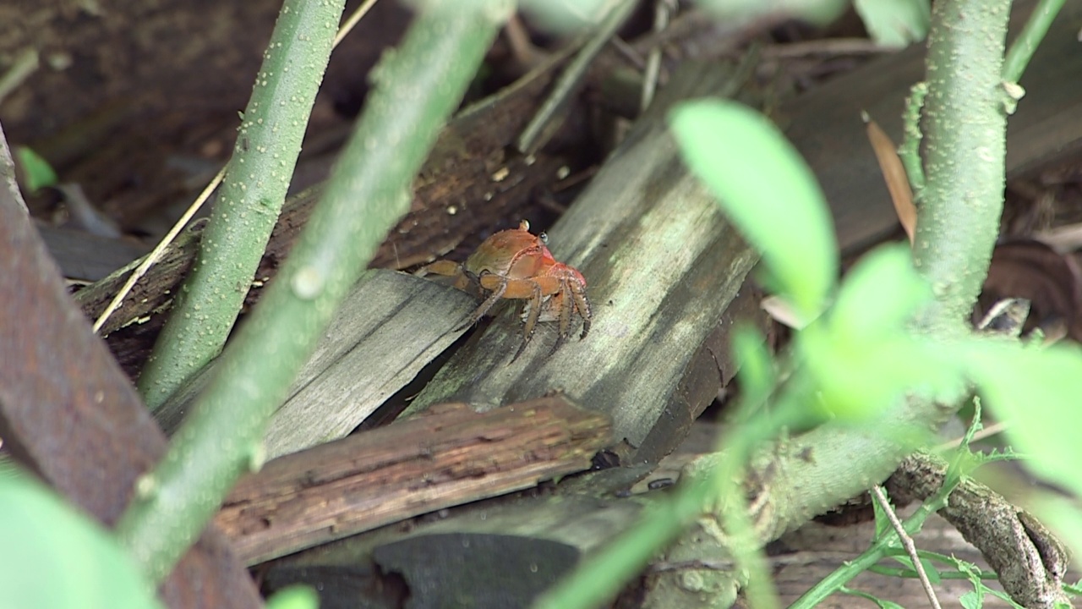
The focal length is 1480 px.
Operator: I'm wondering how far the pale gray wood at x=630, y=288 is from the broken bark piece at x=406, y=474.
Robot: 15.0 cm
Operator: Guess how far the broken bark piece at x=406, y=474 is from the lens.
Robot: 47.8 cm
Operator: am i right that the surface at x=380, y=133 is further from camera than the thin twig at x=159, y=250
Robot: no
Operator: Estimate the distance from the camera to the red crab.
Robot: 58.7 cm
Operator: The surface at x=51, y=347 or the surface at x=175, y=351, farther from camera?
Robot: the surface at x=175, y=351
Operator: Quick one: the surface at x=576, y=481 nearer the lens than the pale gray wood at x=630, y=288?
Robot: yes
